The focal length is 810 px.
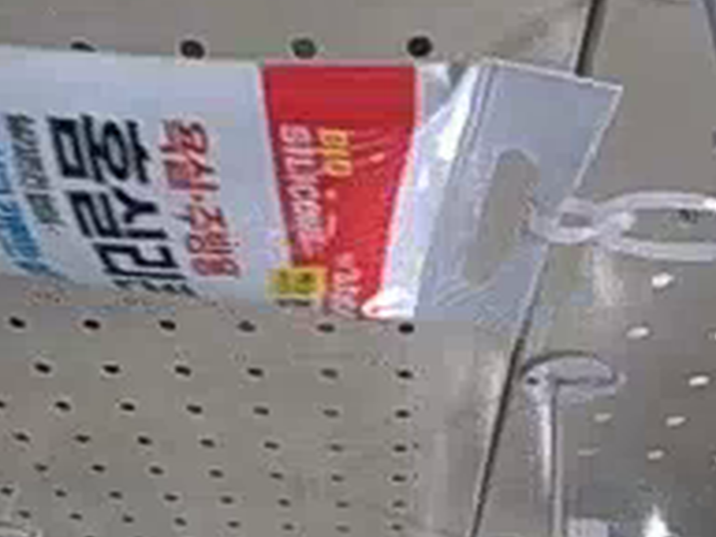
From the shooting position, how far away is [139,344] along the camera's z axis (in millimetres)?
304

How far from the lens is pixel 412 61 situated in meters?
0.207

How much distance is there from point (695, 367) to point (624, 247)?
81 millimetres

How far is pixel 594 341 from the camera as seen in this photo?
29.3cm

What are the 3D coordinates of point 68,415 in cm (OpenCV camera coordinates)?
(-12.6, 6.5, 34.6)

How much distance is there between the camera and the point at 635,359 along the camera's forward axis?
11.84 inches

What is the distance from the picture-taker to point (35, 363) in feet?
1.039

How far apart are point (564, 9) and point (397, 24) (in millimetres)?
40

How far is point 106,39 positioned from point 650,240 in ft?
0.553

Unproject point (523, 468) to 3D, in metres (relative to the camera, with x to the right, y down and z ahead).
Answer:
(0.074, 0.090, 0.368)

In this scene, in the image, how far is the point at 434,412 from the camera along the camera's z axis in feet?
1.094

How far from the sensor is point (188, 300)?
0.930 feet

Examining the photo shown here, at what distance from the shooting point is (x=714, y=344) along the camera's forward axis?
0.955 ft

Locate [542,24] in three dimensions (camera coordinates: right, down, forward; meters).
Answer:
(0.044, -0.059, 0.198)

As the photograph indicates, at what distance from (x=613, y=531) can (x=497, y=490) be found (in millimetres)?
76

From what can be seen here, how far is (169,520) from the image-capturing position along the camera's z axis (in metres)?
0.426
